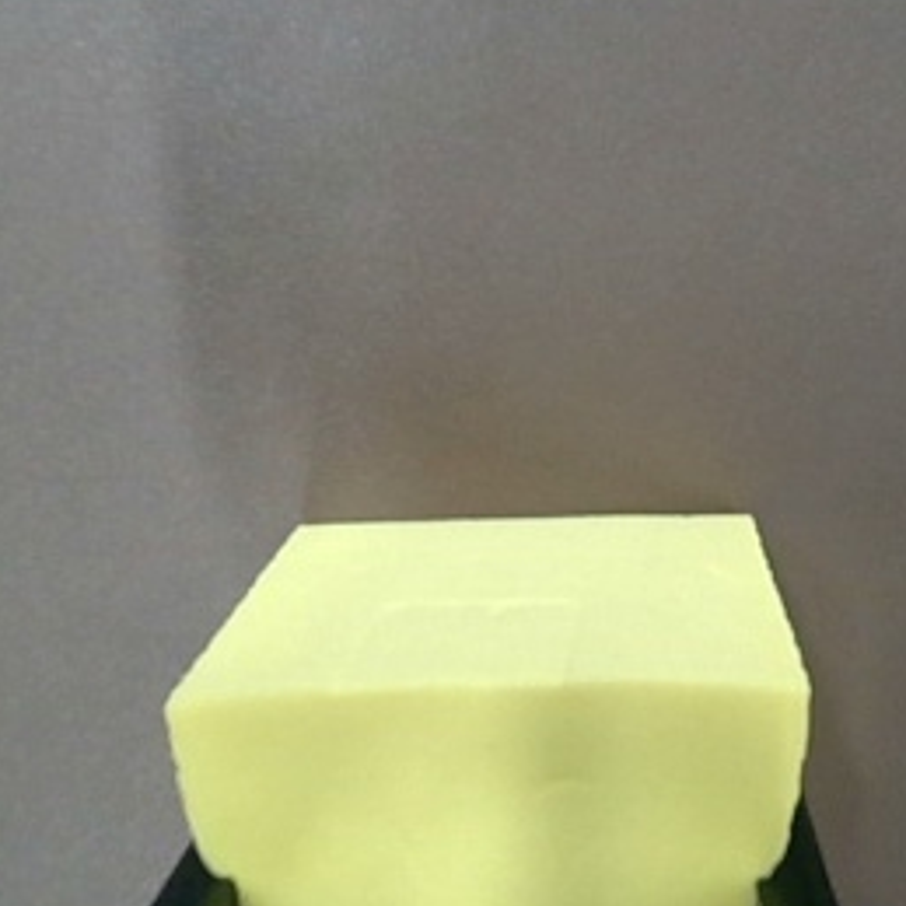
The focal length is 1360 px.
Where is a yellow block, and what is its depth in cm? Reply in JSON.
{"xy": [487, 757], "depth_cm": 12.7}
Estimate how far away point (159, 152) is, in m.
0.18
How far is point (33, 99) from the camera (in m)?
0.18
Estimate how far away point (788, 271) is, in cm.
18.3
